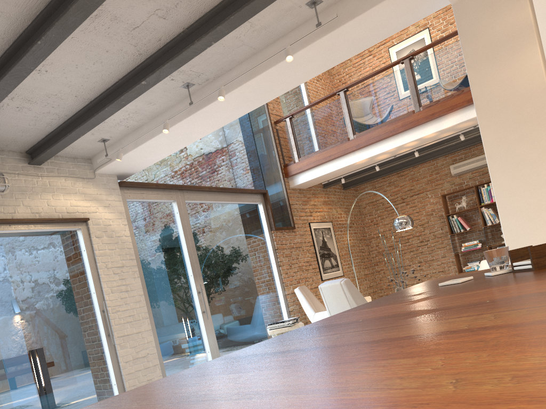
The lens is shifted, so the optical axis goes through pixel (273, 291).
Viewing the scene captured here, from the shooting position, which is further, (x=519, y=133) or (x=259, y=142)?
(x=259, y=142)

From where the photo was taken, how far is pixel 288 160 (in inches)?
345

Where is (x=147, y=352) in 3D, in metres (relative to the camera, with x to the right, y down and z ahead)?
(-1.53, 0.75, 5.66)

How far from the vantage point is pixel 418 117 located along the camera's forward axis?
7199mm

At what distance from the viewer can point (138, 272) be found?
5813 millimetres

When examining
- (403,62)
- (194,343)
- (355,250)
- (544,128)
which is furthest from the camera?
(355,250)

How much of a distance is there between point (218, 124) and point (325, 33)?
1642 mm

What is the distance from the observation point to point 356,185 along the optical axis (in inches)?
408

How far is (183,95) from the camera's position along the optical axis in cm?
443

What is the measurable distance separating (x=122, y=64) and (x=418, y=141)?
17.4 feet

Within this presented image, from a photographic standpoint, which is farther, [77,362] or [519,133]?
[77,362]

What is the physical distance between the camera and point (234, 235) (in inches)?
295

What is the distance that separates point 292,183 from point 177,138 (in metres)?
4.06

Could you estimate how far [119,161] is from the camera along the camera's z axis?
17.5 ft

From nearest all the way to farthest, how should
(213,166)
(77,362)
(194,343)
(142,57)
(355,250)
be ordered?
(142,57) → (77,362) → (194,343) → (213,166) → (355,250)

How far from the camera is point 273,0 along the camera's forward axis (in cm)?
305

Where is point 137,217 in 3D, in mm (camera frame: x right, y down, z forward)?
(-1752, -954, 6026)

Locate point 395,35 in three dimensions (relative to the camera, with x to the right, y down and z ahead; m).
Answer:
(2.68, -5.58, 10.13)

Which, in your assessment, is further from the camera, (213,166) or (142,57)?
(213,166)

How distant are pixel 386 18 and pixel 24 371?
4514mm

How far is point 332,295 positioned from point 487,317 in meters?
4.47

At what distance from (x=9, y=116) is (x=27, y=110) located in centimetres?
19

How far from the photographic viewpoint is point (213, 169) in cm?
812
